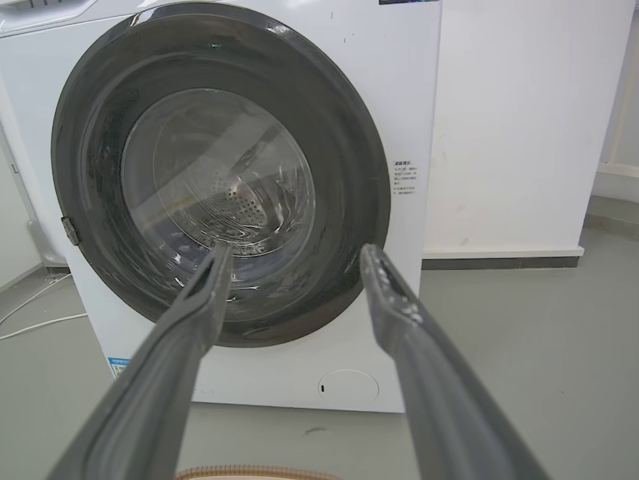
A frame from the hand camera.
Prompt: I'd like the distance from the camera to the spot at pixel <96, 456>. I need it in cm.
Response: 5.1 cm

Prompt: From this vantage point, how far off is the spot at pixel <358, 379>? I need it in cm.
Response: 64.5 cm

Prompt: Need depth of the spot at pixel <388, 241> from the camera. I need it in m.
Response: 0.501 m

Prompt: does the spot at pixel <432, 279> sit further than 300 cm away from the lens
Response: nope

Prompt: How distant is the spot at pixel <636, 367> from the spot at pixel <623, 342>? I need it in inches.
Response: 3.5 in

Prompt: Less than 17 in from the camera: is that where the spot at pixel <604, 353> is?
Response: nope

